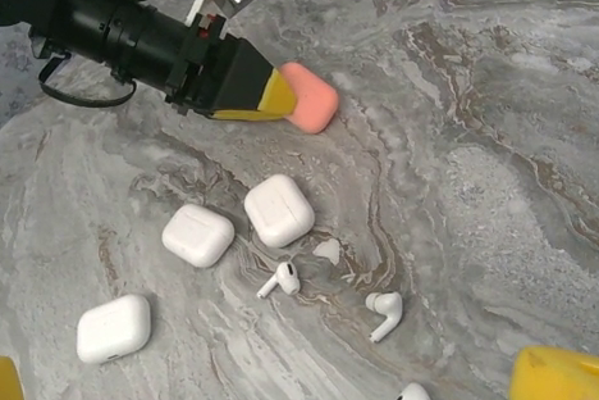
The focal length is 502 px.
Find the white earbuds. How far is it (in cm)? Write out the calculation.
Pixel: (388, 310)
Edges: (383, 294), (383, 336)
Size in the image = 336 - 294 = 42 px
Real size ~ 2.5 cm
Distance from the camera = focal length * real size / size in the image = 502 * 2.5 / 42 = 29.9 cm
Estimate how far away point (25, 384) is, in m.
0.392
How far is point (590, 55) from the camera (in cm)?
37.1
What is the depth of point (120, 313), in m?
0.372
